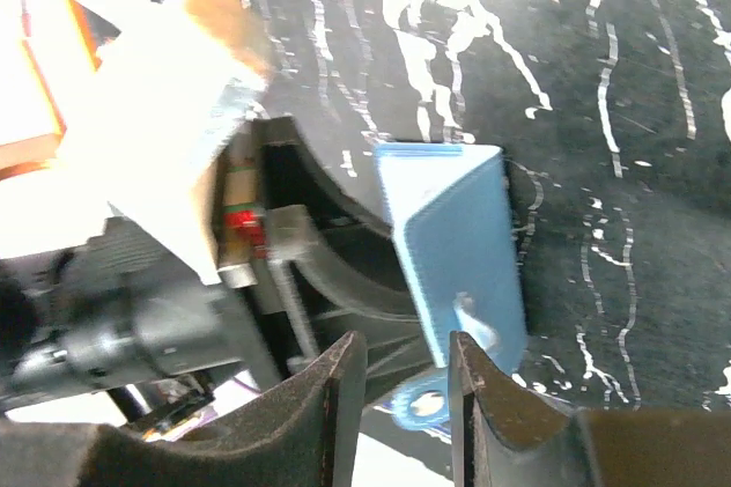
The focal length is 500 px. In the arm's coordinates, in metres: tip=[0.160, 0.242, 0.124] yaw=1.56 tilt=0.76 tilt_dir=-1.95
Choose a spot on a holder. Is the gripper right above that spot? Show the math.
Holder: at (453, 249)
Where the gripper would land: (573, 213)
Error right in the image ~ -0.022 m
Error up in the image ~ -0.001 m
Image right, in the arm's axes = (cos(yaw), sin(yaw)) = (cos(1.56), sin(1.56)) = (0.011, 1.000)
Image up, in the arm's axes = (-sin(yaw), cos(yaw)) = (-1.000, 0.011)
Move = error right * image right + error up * image up = -0.022 * (0.011, 1.000) + (-0.001) * (-1.000, 0.011) = (0.001, -0.022) m
New position = tip + move = (0.160, 0.242) + (0.001, -0.022) = (0.161, 0.220) m
Distance to move = sqrt(0.001**2 + (-0.022)**2) = 0.022 m
Lined up (within 0.02 m)? 0.022 >= 0.02, so no
